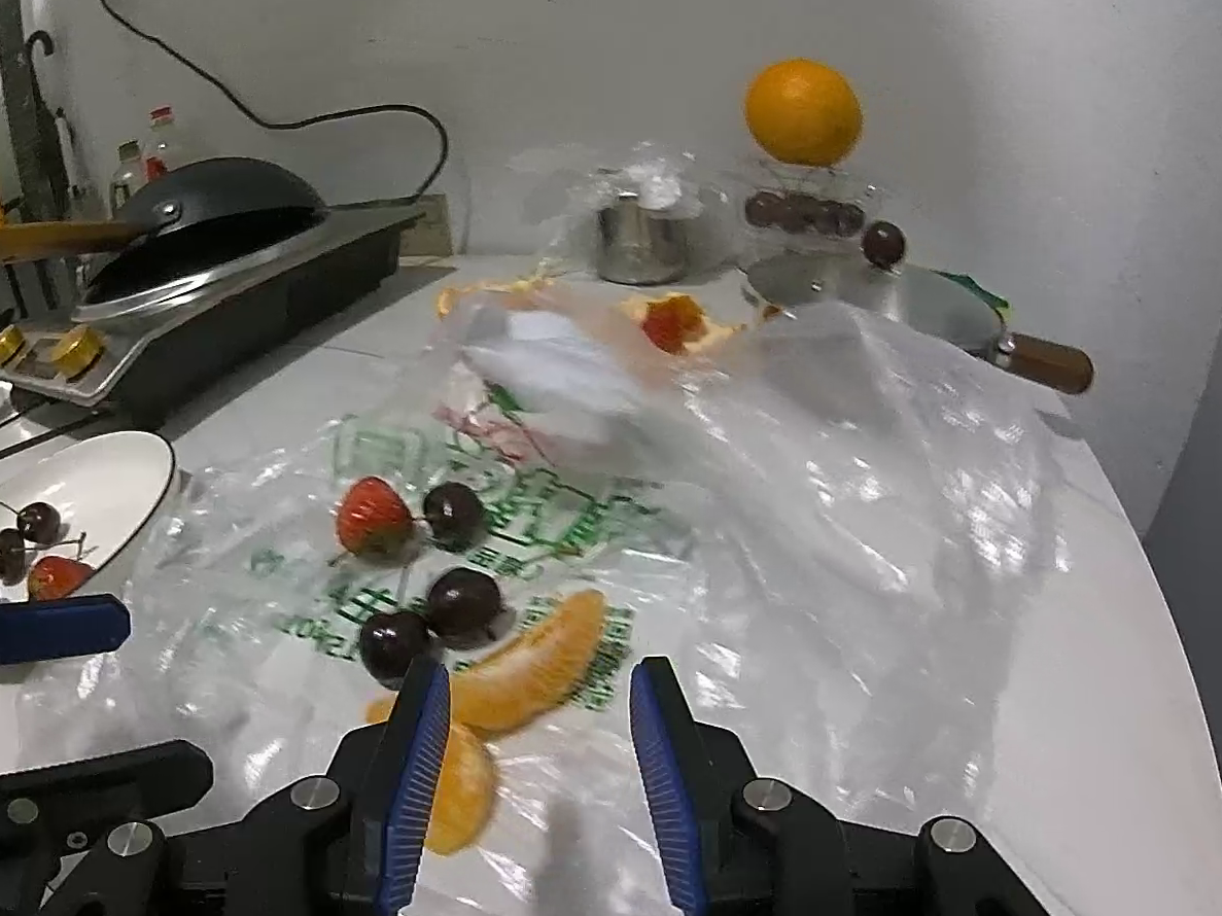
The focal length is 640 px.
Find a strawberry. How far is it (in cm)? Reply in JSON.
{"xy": [373, 519], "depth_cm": 26.0}
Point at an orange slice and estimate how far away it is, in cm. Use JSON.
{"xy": [464, 794], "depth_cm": 17.1}
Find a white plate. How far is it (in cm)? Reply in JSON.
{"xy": [110, 482], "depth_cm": 33.4}
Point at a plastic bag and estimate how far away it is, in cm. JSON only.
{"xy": [825, 524], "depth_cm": 17.8}
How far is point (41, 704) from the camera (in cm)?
20.9
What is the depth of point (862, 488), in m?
0.169
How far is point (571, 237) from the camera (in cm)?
58.4
